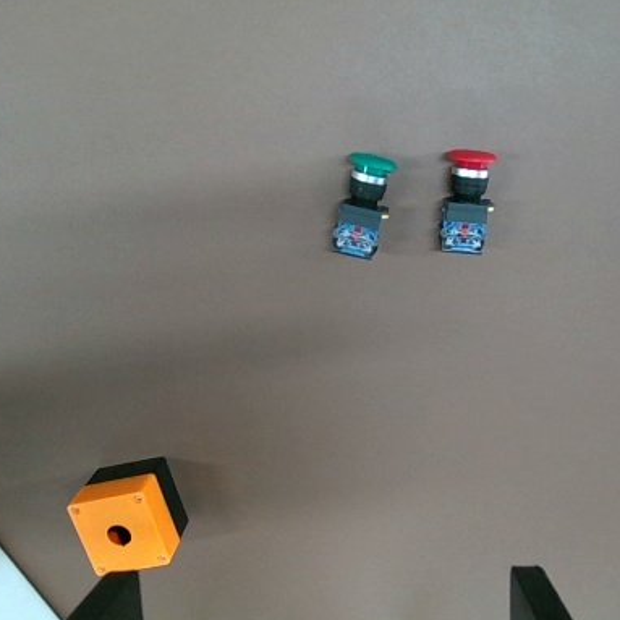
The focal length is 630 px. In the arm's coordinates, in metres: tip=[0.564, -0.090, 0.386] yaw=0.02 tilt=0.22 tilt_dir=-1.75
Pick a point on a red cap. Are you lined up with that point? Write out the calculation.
Red cap: at (467, 157)
Going straight down, the gripper lands at: (369, 270)
Offset right in the picture ≈ 0.076 m
Offset up in the picture ≈ 0.094 m
Picture right, in the arm's axes = (cos(yaw), sin(yaw)) = (cos(0.02), sin(0.02)) = (1.000, 0.020)
Picture up, in the arm's axes = (-sin(yaw), cos(yaw)) = (-0.020, 1.000)
Move = offset right × picture right + offset up × picture up = 0.076 × (1.000, 0.020) + 0.094 × (-0.020, 1.000) = (0.074, 0.096) m
Target = tip + move = (0.564, -0.090) + (0.074, 0.096) = (0.638, 0.006) m
Distance to move = √(0.074² + 0.096²) = 0.121 m
Lined up (within 0.02 m)? 0.121 ≥ 0.02, so no
